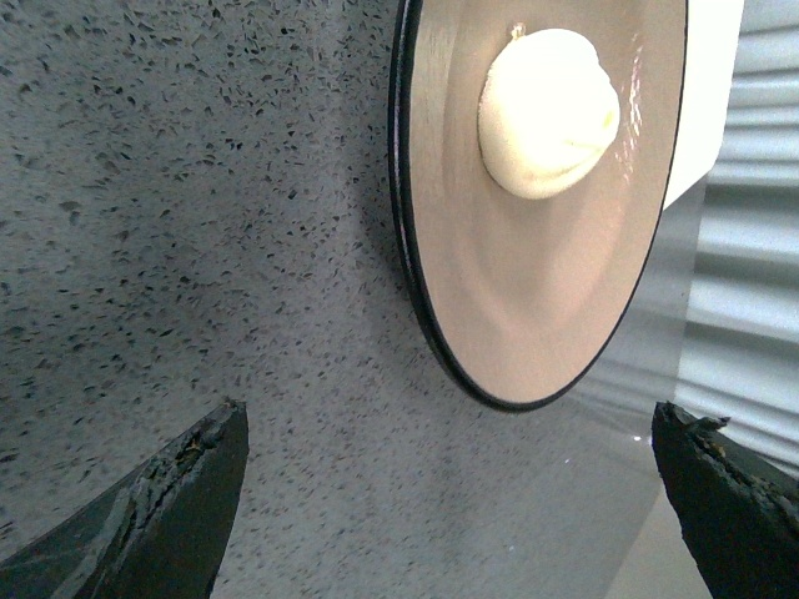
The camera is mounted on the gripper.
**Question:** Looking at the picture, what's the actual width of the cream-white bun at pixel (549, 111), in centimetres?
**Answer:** 4.9 centimetres.

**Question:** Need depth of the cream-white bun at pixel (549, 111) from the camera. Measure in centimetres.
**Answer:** 16.0 centimetres.

